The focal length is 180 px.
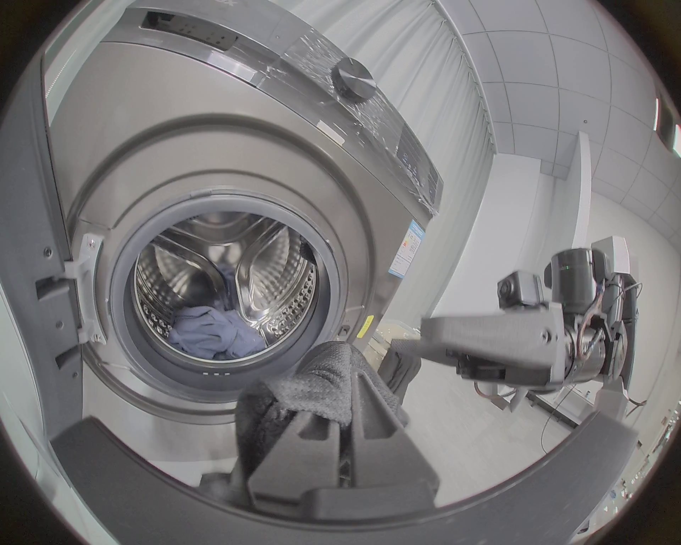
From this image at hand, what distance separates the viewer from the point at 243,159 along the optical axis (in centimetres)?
15.3

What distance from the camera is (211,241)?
0.394 m

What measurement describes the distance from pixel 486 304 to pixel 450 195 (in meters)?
1.444

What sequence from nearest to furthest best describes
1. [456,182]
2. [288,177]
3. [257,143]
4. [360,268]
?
[257,143]
[288,177]
[360,268]
[456,182]

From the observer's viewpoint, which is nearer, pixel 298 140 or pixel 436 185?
pixel 298 140

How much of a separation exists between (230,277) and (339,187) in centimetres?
38.8

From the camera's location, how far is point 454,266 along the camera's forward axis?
7.297ft

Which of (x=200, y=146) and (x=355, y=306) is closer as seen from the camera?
(x=200, y=146)

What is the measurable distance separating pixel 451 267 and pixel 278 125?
250.3cm

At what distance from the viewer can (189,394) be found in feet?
0.646

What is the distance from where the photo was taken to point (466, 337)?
0.229 feet

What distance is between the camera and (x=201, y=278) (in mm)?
413

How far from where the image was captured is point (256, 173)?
0.167m

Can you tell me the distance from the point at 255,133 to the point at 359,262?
226 millimetres

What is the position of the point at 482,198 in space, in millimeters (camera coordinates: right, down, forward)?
(2057, -1062, 2137)

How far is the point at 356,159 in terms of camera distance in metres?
0.212

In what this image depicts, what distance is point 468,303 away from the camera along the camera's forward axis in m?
2.065

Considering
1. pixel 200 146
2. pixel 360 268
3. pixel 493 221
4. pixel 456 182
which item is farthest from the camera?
pixel 493 221

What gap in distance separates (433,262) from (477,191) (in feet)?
4.172

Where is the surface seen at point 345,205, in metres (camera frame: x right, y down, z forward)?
(0.007, -0.090, 0.240)

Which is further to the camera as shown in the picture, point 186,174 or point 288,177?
point 288,177

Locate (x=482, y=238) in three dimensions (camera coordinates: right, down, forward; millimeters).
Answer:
(1906, -449, 2080)

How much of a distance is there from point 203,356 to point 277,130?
1.262ft
